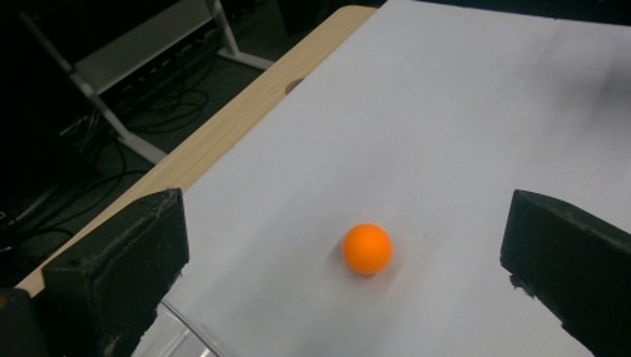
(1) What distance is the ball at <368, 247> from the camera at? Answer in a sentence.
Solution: Along the camera's viewing axis, the ball at <368, 247> is 25.2 centimetres out.
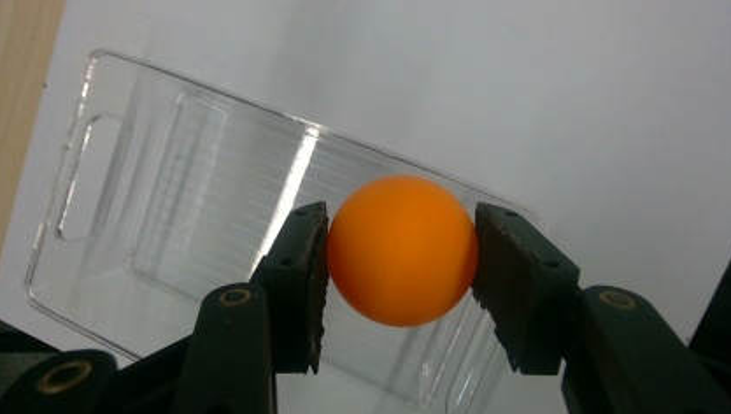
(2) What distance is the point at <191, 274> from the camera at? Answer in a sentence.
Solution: Along the camera's viewing axis, the point at <191, 274> is 30.2 centimetres out.
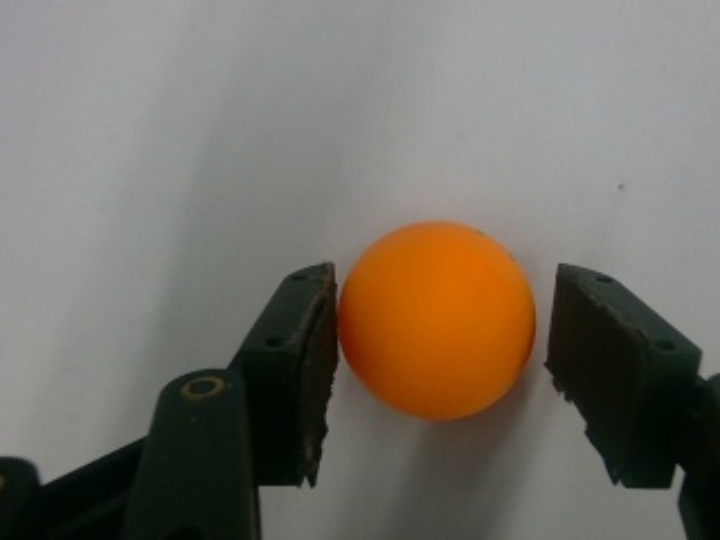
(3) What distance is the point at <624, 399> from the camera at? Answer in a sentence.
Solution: Along the camera's viewing axis, the point at <624, 399> is 7.0 centimetres out.
